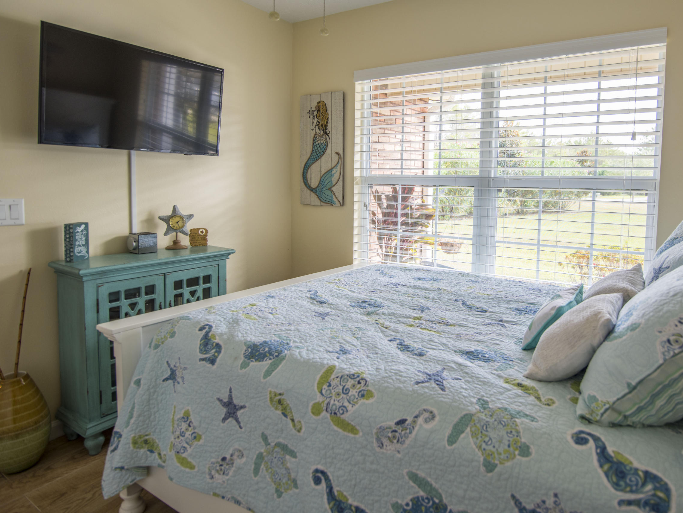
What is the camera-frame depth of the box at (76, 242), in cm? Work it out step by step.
Edges: (75, 222), (76, 261)
Physical size across the view ≈ 18.5 cm
Apparent size = √((76 - 75)² + (261 - 222)²) = 39 px
Focal length ≈ 420 px
Depth = focal length · physical size / apparent size = 420 · 18.5 / 39 = 199.2 cm
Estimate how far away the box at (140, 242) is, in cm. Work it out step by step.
Edges: (126, 242), (157, 242)
Physical size across the view ≈ 16.4 cm
Apparent size = 157 - 126 = 31 px
Depth = focal length · physical size / apparent size = 420 · 16.4 / 31 = 222.2 cm
